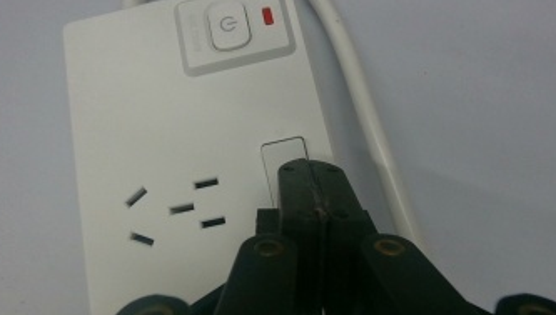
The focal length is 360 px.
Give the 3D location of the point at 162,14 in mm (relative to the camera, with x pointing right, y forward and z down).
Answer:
(-40, 128, -50)

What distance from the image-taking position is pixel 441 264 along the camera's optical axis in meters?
0.127

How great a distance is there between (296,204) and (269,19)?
0.073 meters

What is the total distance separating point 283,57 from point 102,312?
3.92 inches

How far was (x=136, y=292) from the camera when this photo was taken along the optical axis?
110 mm

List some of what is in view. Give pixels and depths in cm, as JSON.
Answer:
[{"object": "round power button", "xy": [226, 25], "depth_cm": 12.4}, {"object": "red light", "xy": [269, 19], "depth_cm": 12.4}, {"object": "small rectangular panel", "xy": [286, 155], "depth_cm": 11.5}]

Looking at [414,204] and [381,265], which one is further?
[414,204]

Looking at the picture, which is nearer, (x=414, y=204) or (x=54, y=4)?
(x=414, y=204)

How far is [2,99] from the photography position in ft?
0.505

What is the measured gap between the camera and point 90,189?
0.118 m

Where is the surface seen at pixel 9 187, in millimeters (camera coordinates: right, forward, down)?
(-110, 145, 12)

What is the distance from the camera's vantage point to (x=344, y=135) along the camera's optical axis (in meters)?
0.138

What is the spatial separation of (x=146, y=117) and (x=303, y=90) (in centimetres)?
5.3

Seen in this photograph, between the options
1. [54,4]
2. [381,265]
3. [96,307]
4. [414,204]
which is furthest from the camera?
[54,4]

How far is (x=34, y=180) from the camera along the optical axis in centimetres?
14.5

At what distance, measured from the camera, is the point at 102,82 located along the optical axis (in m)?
0.125

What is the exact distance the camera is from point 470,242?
128mm

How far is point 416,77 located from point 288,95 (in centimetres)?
5.7
